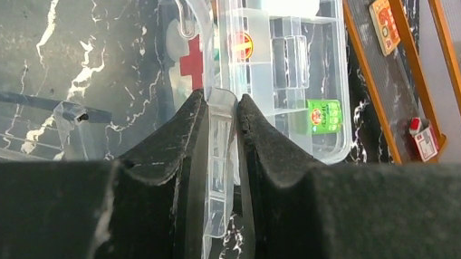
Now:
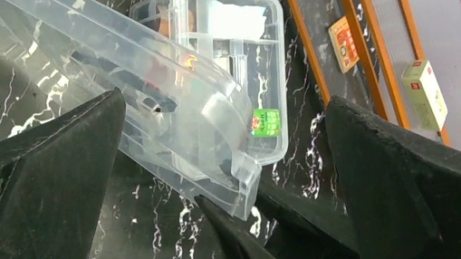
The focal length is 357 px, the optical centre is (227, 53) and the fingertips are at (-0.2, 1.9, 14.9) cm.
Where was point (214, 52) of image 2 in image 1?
[269, 33]
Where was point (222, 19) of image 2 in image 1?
out of view
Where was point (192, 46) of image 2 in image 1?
[244, 26]
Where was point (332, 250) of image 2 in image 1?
out of view
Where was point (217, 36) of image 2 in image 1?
[271, 14]
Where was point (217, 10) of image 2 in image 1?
out of view
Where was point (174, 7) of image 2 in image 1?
out of view
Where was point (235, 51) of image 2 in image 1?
[293, 31]
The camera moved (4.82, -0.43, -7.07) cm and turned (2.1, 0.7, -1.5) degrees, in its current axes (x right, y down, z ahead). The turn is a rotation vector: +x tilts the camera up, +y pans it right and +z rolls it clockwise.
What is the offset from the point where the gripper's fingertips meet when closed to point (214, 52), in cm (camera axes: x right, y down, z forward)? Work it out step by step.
Match in image 1: (269, 33)
Lens distortion: small
Corrected for the turn = (269, 33) rotated by (-2.1, -0.7, 1.5) degrees = (265, 47)
Parallax in x = 265 - 214 = 51 px
Pixels from centre = 265 - 227 = 38 px
Depth = (focal length × move right - pixels from centre × move ahead) / parallax = (357 × 4.82 - 38 × (-7.07)) / 51 = (1720.74 - (-268.66)) / 51 = 1989.4 / 51 = 39.0 cm
Right of the camera = (x - centre x) × depth / focal length = (214 - 227) × 39.0 / 357 = -1.4 cm
Down from the camera = (y - centre y) × depth / focal length = (52 - 53) × 39.0 / 357 = -0.1 cm
From the fingertips = (right, down, depth) - fingertips = (-1.4, -0.1, 39.0) - (-0.2, 1.9, 14.9) = (-1.2, -2.0, 24.1) cm
Would the fingertips close on that exact spot? no
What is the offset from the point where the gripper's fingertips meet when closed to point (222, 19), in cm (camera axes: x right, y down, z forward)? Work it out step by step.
Match in image 1: out of view, so can't triangulate
Depth ≈ 41.1 cm
Right of the camera = (x - centre x) × depth / focal length = (222 - 227) × 41.1 / 357 = -0.6 cm
Down from the camera = (y - centre y) × depth / focal length = (19 - 53) × 41.1 / 357 = -3.9 cm
From the fingertips = (right, down, depth) - fingertips = (-0.6, -3.9, 41.1) - (-0.2, 1.9, 14.9) = (-0.4, -5.8, 26.2) cm
Would the fingertips close on that exact spot? no
